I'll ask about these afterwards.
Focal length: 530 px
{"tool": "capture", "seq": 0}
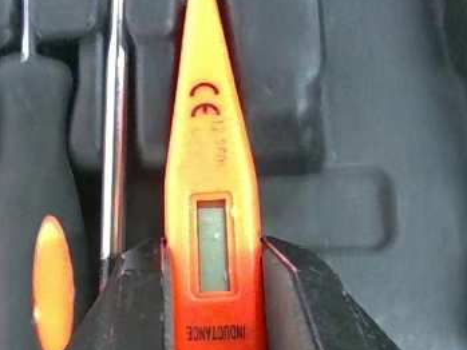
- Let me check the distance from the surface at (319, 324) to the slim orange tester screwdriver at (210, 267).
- Approx. 0.024 m
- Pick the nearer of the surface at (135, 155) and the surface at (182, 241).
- The surface at (182, 241)
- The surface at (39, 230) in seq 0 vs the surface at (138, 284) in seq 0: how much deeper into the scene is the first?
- Approx. 0.026 m
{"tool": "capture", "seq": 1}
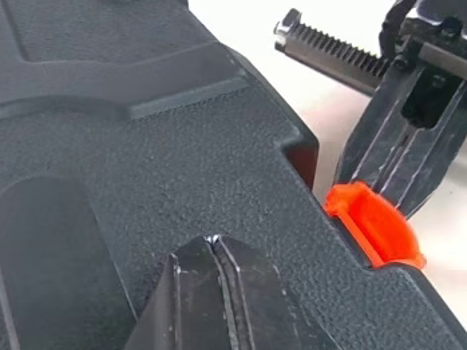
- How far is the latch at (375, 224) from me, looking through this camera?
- Approx. 0.126 m
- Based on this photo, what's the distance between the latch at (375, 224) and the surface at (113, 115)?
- Approx. 0.066 m
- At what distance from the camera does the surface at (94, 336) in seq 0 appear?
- Approx. 0.068 m
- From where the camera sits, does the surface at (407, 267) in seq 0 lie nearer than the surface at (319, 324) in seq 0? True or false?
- False
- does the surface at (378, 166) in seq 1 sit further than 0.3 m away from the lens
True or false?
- False
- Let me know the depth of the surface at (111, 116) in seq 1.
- Approx. 0.125 m
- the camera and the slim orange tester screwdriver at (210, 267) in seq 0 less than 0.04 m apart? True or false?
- False
